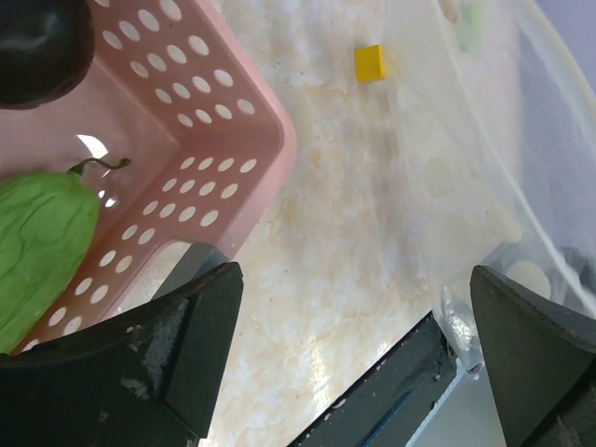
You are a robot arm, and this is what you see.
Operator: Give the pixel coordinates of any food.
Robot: x=17, y=252
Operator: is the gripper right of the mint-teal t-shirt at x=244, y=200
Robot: No mint-teal t-shirt in view.
